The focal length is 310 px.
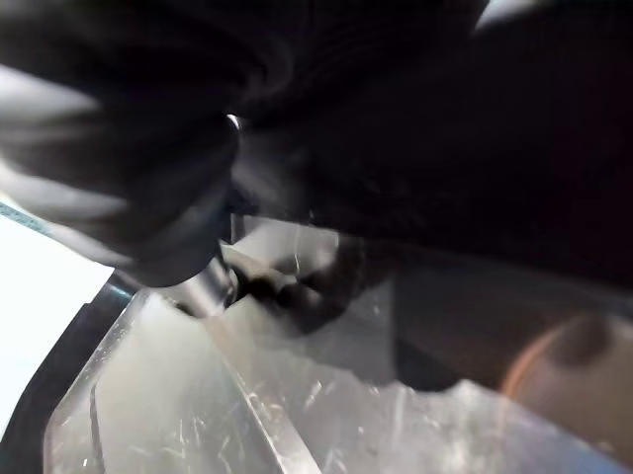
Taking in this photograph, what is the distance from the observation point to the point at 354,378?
0.106m

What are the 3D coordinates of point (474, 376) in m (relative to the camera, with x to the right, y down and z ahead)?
(0.049, 0.035, 0.089)

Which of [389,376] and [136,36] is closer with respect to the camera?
[136,36]

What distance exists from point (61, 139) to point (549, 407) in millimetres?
116

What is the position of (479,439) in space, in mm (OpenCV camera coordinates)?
(46, 49, 81)

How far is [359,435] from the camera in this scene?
9.9 cm

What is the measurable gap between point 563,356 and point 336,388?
65 millimetres

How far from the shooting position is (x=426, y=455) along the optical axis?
86mm

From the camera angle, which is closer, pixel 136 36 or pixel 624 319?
pixel 136 36

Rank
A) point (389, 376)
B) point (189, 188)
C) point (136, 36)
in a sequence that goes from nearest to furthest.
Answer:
point (136, 36)
point (189, 188)
point (389, 376)

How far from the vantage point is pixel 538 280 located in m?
0.085

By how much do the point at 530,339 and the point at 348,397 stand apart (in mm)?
56

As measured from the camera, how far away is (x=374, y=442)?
9.5 centimetres

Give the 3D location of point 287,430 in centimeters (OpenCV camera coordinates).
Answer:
(-0.5, 6.3, 11.0)

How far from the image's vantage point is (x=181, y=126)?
58 millimetres

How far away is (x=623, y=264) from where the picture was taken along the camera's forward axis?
8.2 centimetres

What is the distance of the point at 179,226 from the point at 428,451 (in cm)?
8.9

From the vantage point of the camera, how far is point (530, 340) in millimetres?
83

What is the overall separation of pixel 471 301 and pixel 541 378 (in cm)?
2.5

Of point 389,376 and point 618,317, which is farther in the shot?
point 389,376

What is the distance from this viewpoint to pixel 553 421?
74mm

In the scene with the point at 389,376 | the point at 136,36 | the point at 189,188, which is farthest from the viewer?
the point at 389,376

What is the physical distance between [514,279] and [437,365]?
0.033 meters
